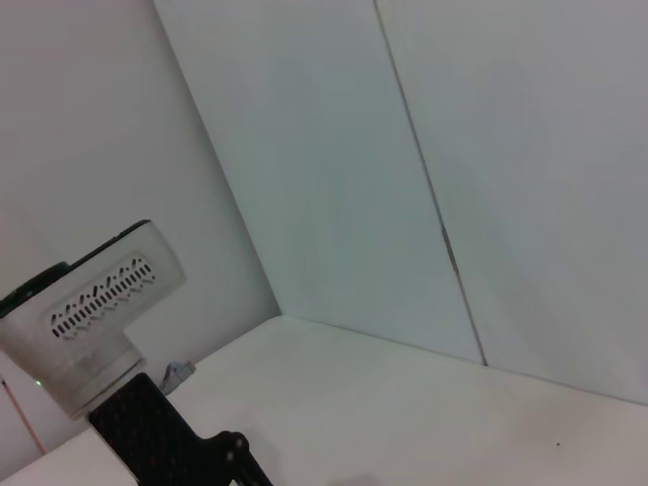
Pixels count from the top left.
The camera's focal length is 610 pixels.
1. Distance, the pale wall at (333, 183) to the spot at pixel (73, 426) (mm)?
The distance is about 502mm.
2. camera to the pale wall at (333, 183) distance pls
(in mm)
666mm or so.
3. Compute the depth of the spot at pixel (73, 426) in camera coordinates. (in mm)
About 839mm from the camera.
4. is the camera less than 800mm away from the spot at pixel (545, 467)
Yes.
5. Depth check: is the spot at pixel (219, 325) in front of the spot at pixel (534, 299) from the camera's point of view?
No.
